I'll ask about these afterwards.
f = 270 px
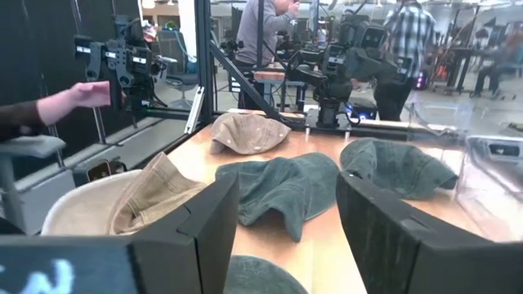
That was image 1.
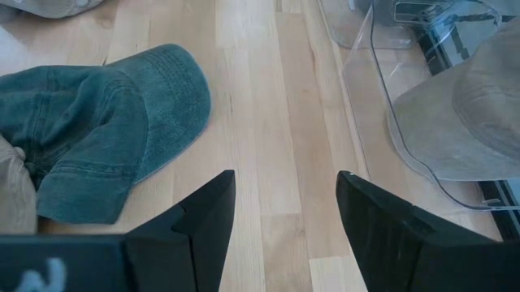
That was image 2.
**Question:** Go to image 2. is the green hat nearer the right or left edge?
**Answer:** left

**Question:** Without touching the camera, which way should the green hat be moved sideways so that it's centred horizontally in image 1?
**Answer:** left

